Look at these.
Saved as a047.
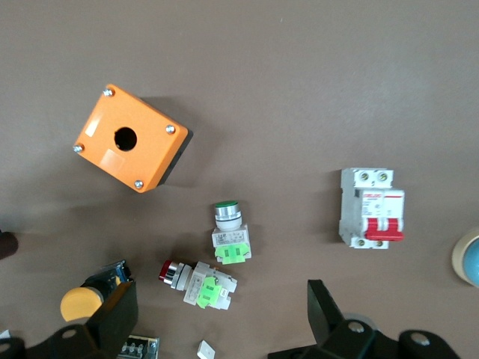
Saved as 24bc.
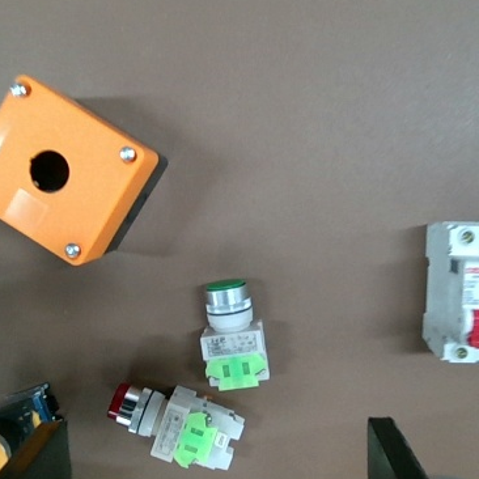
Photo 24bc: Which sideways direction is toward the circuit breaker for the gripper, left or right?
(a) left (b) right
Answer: b
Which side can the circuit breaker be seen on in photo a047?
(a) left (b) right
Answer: b
